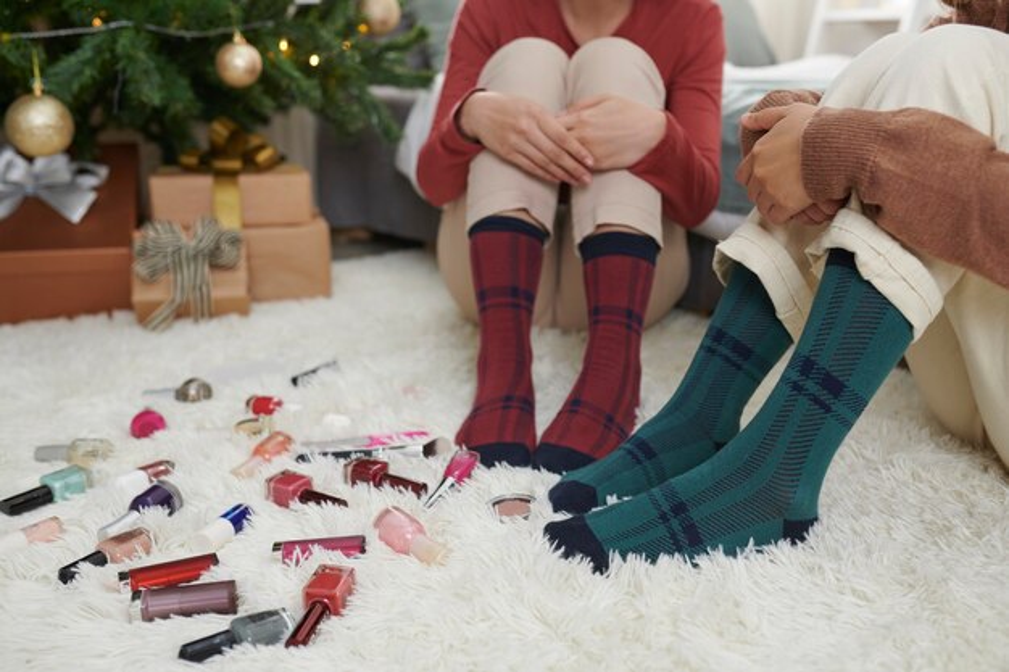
Prompt: what length is the nail polish bottle at [240, 635]
A: 9.1 cm
B: 5.1 cm
Response: A

Prompt: Looking at the teal plaid sock at [768, 443], how wide is it?
A: 13.2 cm
B: 9.4 cm
C: 18.7 cm
D: 6.6 cm
Response: B

Prompt: Can you tell me which is farther away, the brown paper gift box at [253, 187] or the teal plaid sock at [768, 443]?
A: the brown paper gift box
B: the teal plaid sock
Response: A

Prompt: Give me a length estimate for the brown paper gift box at [253, 187].
A: 22.7 cm
B: 37.9 cm
Response: A

